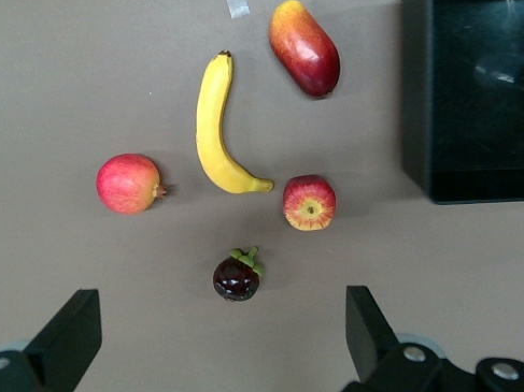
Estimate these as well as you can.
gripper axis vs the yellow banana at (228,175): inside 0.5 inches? no
